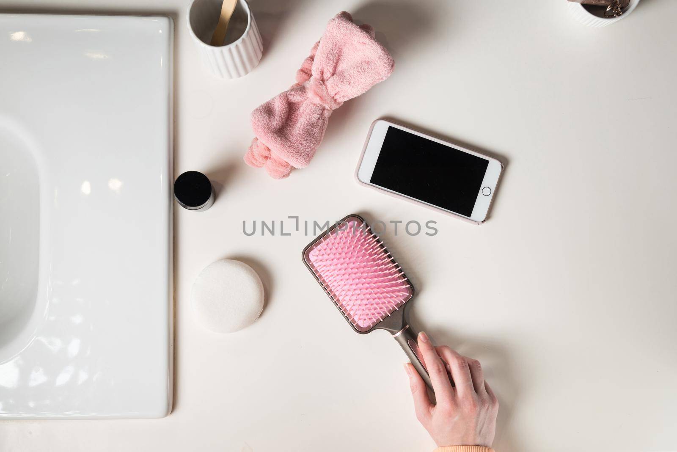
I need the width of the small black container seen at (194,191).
3.8cm

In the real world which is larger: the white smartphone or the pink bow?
the pink bow

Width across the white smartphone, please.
7.0cm

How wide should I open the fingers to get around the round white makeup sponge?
7.7cm

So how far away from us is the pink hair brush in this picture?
49.1cm

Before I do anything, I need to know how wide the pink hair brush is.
7.5cm

